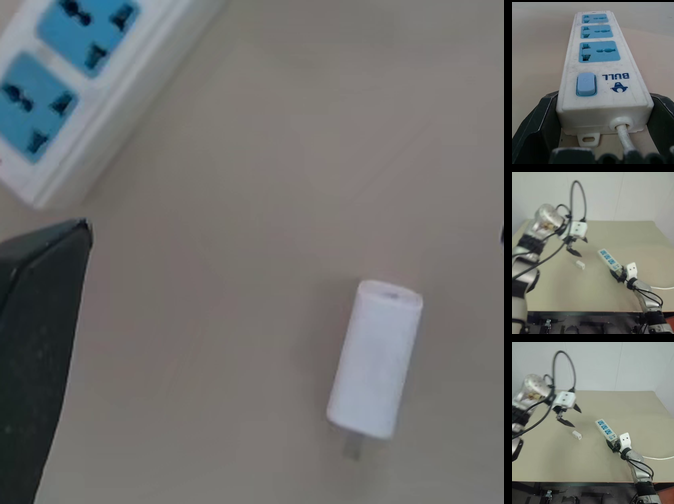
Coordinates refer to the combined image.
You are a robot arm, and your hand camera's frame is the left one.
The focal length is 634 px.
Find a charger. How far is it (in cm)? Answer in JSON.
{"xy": [375, 358], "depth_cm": 20.1}
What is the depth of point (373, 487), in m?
0.227
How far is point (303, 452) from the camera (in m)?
0.237
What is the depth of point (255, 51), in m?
0.240
